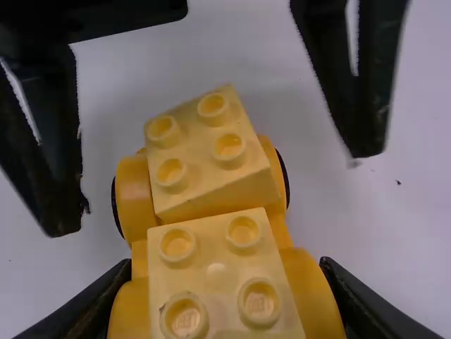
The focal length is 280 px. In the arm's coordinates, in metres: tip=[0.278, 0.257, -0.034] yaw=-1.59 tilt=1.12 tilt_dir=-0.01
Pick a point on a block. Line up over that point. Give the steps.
Block: pixel (218, 282)
Where the gripper would land: (228, 274)
Error right in the picture ≈ -0.001 m
Error up in the picture ≈ -0.012 m
Picture right, in the arm's axes = (cos(yaw), sin(yaw)) = (cos(-1.59), sin(-1.59)) = (-0.019, -1.000)
Picture up, in the arm's axes = (-sin(yaw), cos(yaw)) = (1.000, -0.019)
Move = error right · picture right + error up · picture up = -0.001 · (-0.019, -1.000) + (-0.012) · (1.000, -0.019) = (-0.012, 0.001) m
Goal = tip + move = (0.278, 0.257) + (-0.012, 0.001) = (0.266, 0.258) m
Length of the move = √((-0.012)² + 0.001²) = 0.012 m
Lined up to begin with (within 0.02 m)? 0.012 < 0.02, so yes
